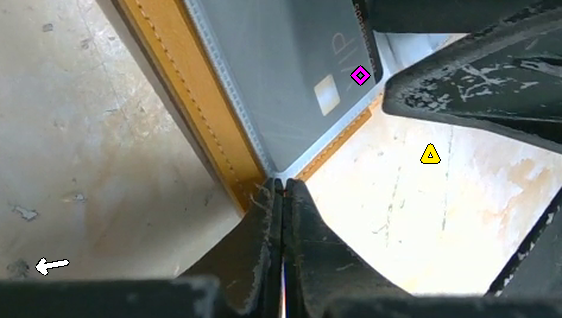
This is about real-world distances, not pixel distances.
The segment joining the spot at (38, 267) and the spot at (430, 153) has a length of 6 inches.
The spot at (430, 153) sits 8 inches from the camera.
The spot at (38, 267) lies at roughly 5 inches from the camera.
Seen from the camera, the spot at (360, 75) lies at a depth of 6 inches.
